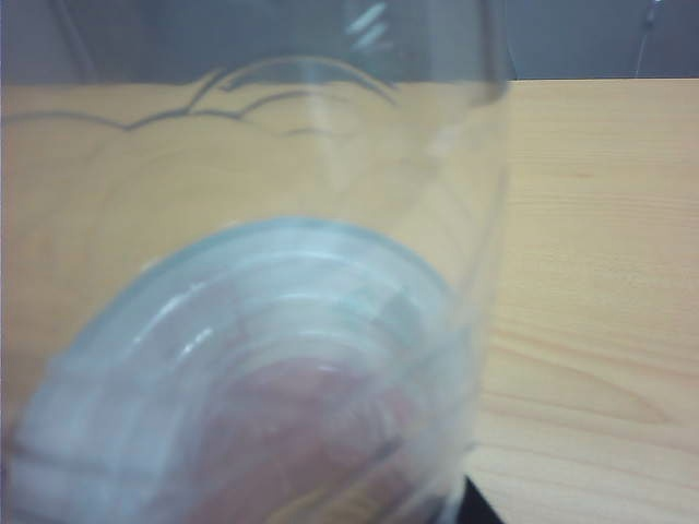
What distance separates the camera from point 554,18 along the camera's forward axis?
1.447m

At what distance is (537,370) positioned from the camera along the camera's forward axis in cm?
21.6

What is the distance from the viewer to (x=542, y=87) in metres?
0.472

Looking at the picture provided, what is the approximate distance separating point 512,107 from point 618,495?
1.163 feet

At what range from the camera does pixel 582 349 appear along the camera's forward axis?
221 mm

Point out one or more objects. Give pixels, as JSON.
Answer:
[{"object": "bottle", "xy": [252, 296]}]

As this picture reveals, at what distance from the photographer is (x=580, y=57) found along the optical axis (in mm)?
1479

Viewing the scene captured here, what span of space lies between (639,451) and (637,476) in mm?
10

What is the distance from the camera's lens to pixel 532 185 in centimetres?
33.7

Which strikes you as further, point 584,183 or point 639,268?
point 584,183

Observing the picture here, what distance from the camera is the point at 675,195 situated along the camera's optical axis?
0.995ft

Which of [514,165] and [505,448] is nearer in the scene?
[505,448]

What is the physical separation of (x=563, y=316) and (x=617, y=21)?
148.1cm

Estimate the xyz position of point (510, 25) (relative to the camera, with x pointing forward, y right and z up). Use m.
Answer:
(1.506, 0.467, 0.709)

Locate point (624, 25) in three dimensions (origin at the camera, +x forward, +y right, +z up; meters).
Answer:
(1.385, 0.747, 0.654)

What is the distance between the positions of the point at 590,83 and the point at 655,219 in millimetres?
232

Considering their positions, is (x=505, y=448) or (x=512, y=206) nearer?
(x=505, y=448)

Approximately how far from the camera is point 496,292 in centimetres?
25.9
